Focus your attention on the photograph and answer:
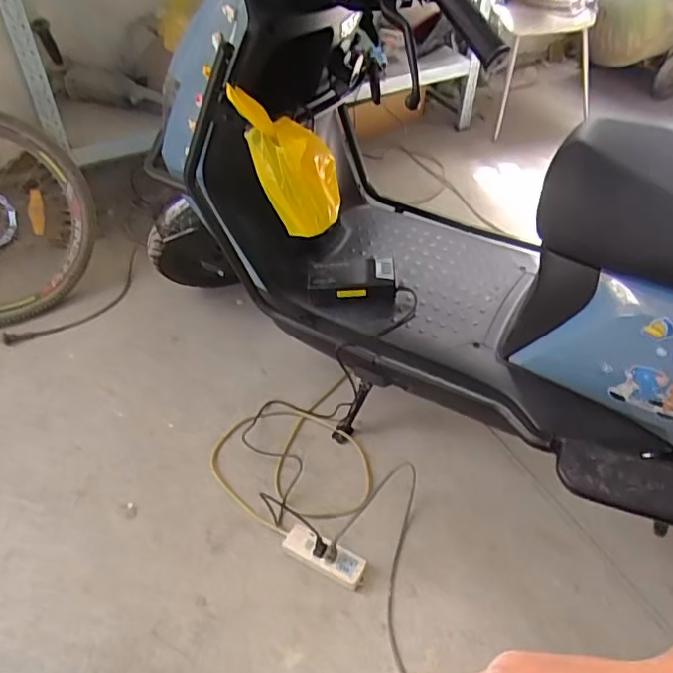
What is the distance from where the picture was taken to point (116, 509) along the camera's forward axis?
3.799 ft

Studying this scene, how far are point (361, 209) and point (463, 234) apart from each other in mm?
229

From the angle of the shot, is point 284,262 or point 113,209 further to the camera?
point 113,209

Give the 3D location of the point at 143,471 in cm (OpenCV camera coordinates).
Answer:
(-39.2, 27.5, 120.8)

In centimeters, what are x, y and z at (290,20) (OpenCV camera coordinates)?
(-6.4, -44.0, 82.9)

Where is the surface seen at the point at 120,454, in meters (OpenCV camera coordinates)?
(-0.445, 0.243, 1.228)

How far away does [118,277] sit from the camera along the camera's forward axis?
5.336 feet

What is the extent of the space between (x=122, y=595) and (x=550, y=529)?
79.7cm

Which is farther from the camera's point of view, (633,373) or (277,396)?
(277,396)

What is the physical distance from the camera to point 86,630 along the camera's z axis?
1009 millimetres

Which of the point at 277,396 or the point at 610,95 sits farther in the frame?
the point at 610,95

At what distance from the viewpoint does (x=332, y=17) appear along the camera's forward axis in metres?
0.853

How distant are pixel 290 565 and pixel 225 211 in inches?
25.68

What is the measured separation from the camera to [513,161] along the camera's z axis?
1.969 metres

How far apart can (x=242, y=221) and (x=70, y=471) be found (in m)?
0.614

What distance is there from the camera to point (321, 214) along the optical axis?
0.968 meters

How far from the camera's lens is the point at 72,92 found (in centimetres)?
177.6

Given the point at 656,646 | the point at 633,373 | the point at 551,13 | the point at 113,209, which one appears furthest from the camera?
the point at 551,13

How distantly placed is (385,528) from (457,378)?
311 millimetres

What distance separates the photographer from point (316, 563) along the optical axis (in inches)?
42.01

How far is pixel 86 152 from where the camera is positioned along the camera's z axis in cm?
157.2

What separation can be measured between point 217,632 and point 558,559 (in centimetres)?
62.9

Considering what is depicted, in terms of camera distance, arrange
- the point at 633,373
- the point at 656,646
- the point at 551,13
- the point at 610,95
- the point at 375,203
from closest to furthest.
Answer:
the point at 633,373, the point at 656,646, the point at 375,203, the point at 551,13, the point at 610,95
